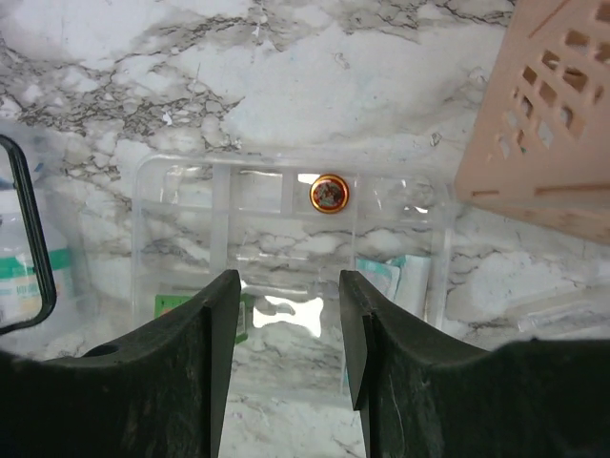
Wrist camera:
1. From the wrist camera's view, if the gripper slides right, is it moving toward or away from the black handle?
away from
2. Should a hand pushing the black handle toward the gripper rest on its right side, camera's view?
no
